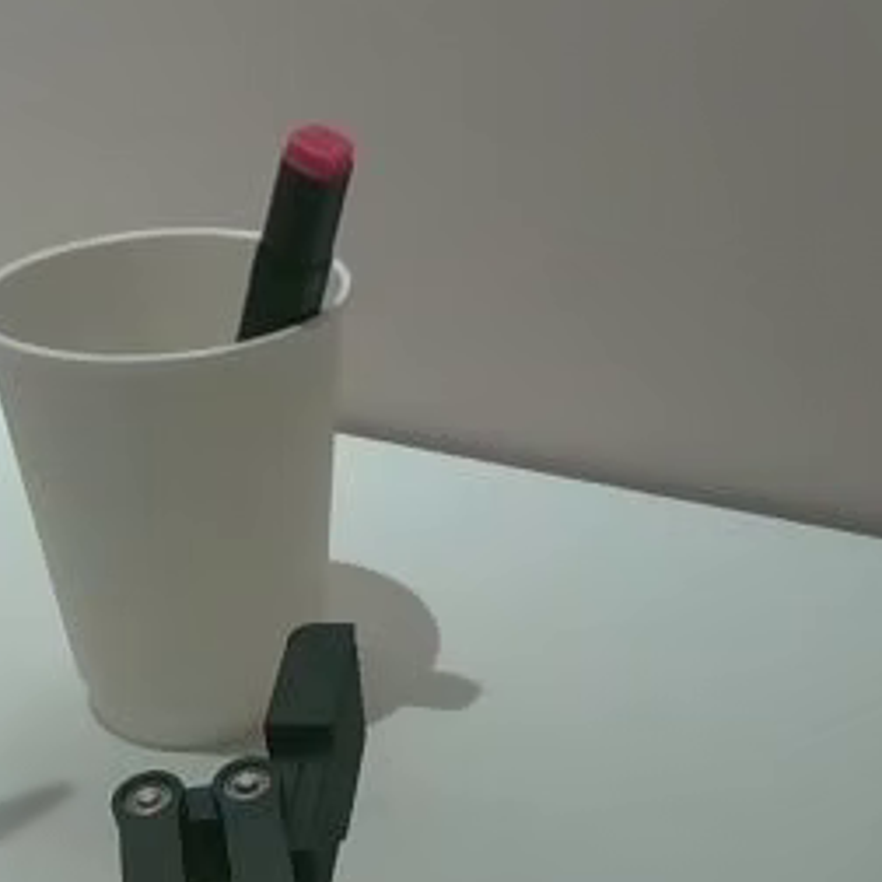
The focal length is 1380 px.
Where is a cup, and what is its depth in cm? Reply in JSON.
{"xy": [176, 442], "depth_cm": 29.5}
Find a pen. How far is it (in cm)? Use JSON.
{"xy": [292, 264], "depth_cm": 29.5}
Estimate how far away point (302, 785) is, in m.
0.152
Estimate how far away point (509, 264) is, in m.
0.463
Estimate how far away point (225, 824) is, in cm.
14.6
